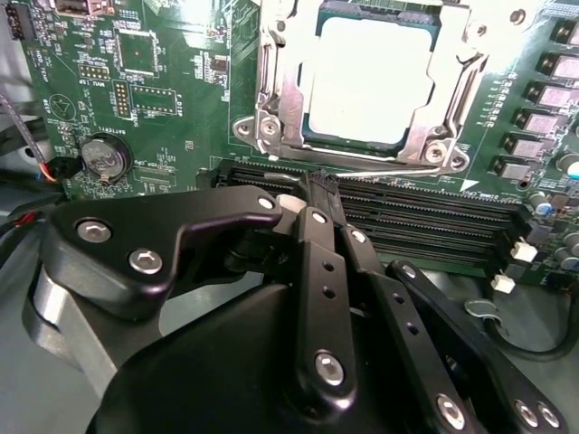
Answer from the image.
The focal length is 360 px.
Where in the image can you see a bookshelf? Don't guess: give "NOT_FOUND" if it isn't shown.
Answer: NOT_FOUND
What's the distance from my viewpoint to the green circuit board @ 162,108? Don't guess: give "NOT_FOUND" if it isn't shown.
Answer: It's 15.7 centimeters away.
From the camera's point of view, is the spot at 337,214 or the spot at 555,293 farther away?
Answer: The spot at 555,293 is the more distant one.
How distant is the spot at 557,377 from the cpu cover @ 271,100? Don't guess: give "NOT_FOUND" if it isn't shown.
Answer: It's about 16.6 centimeters.
